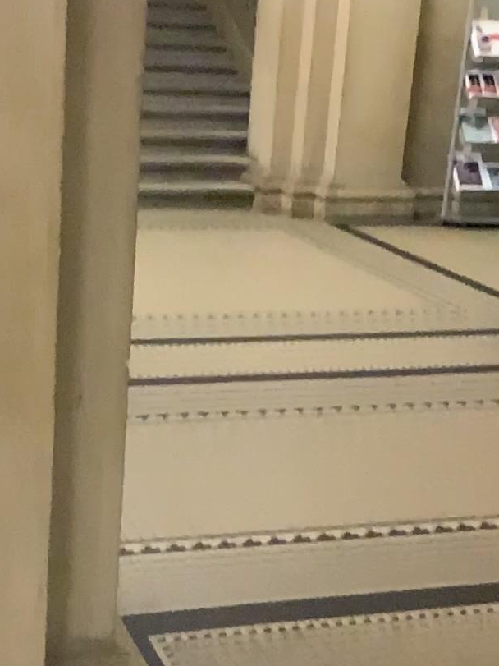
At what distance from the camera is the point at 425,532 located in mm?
4077

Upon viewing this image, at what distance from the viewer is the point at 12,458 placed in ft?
7.39

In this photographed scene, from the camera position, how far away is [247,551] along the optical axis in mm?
3845

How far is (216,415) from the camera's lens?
196 inches

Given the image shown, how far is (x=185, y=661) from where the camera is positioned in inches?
125

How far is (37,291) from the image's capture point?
2213 millimetres

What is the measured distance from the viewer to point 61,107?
7.54ft

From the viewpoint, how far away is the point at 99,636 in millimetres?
2626
